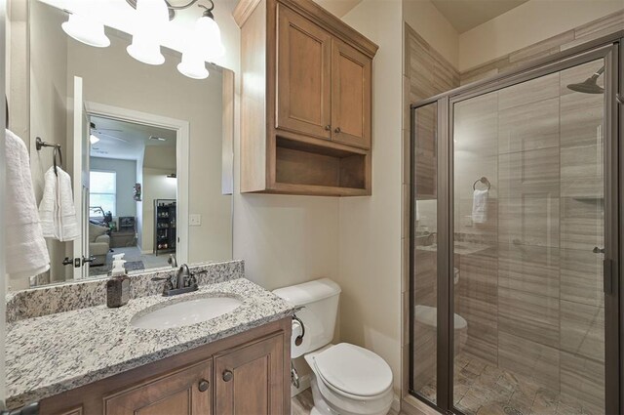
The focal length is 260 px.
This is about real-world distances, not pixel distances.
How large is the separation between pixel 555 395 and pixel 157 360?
80.9 inches

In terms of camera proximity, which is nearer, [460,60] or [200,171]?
[200,171]

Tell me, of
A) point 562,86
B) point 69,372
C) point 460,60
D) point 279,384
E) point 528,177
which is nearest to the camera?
point 69,372

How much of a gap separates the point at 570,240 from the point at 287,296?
1.60 metres

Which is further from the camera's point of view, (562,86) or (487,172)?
(487,172)

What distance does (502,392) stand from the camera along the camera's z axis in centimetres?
162

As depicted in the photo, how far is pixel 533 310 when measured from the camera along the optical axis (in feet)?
5.24

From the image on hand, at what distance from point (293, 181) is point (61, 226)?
3.63 feet

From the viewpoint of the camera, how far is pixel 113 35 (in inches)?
45.1

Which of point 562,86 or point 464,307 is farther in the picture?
point 464,307

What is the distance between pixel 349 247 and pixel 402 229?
18.2 inches

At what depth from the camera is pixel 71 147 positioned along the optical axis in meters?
1.06

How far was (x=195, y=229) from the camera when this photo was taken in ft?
4.57

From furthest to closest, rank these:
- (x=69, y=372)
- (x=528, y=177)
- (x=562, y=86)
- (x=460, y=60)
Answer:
(x=460, y=60) > (x=528, y=177) > (x=562, y=86) > (x=69, y=372)

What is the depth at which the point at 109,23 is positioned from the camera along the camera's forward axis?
1.13 metres

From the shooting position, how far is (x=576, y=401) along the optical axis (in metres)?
1.35

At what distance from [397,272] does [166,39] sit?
180cm

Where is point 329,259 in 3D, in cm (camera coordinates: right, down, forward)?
(13, 39, 196)

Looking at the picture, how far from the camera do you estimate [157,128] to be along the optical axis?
1282mm

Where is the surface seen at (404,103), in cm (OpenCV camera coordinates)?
(58, -65, 161)

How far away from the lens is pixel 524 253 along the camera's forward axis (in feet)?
5.23

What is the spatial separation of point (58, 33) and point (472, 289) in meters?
2.55

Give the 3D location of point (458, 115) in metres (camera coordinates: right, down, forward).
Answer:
(0.89, -0.56, 1.55)
